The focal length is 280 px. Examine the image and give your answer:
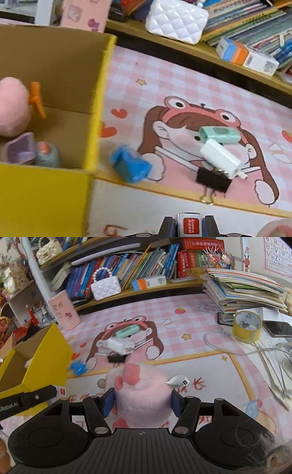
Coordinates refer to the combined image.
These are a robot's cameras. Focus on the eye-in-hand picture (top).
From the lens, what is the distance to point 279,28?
0.619m

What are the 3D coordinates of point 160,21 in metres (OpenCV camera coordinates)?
(0.025, -0.211, 0.587)

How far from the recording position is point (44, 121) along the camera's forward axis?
35.0 cm

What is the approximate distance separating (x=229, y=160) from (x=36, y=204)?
239 mm

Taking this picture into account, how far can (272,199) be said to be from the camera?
34.7 cm

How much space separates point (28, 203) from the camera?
159 millimetres

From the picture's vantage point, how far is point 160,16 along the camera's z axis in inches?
22.83

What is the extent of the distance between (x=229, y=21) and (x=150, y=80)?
272 millimetres

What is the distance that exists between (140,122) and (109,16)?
1.083ft

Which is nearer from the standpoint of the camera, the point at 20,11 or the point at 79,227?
the point at 79,227

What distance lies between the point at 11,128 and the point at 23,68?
88 millimetres

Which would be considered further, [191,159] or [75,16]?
[75,16]

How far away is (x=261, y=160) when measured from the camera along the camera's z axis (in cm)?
41.7

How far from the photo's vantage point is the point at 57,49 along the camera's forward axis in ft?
1.080

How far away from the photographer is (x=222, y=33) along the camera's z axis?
0.643 m

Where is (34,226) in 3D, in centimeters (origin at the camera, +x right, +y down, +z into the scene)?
(-8.1, 7.2, 17.6)

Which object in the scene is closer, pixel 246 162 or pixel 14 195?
pixel 14 195
